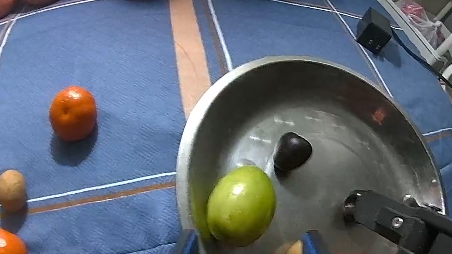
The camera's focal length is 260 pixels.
The green apple located at (241, 203) less wide than 0.9 in? Answer yes or no.
no
